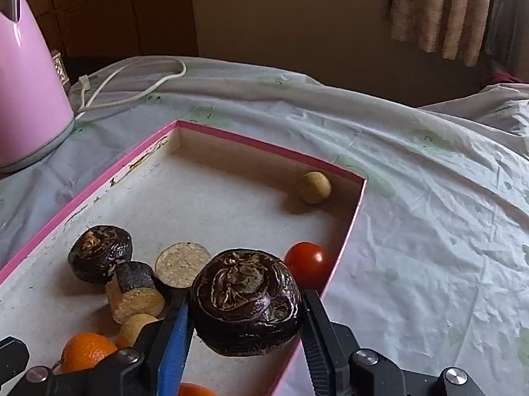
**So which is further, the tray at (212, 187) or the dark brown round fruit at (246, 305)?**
the tray

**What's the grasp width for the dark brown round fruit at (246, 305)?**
approx. 0.039 m

